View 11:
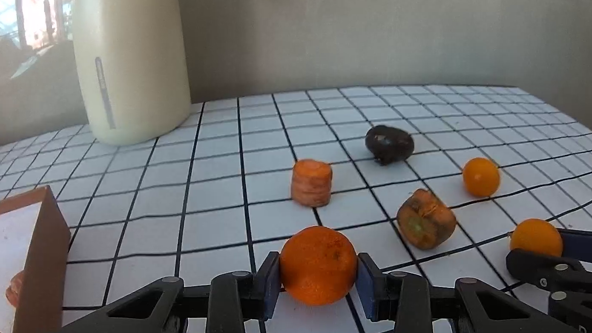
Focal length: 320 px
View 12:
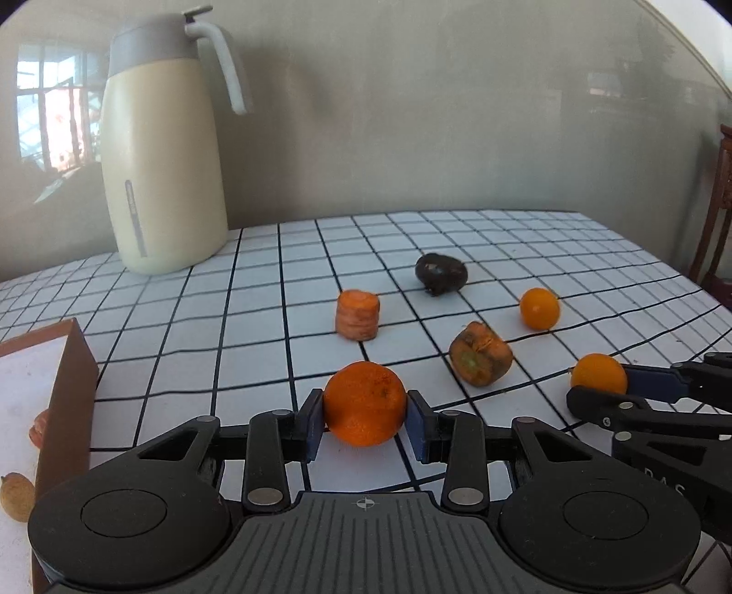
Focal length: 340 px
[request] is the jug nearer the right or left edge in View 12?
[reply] left
